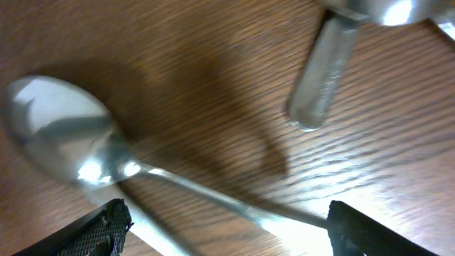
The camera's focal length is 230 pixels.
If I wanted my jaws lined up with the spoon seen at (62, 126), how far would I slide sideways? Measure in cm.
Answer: 7.4 centimetres left
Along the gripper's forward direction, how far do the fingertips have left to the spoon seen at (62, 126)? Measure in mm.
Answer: 22 millimetres
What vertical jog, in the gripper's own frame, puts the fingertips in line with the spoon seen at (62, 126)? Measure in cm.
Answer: 2.8 centimetres up
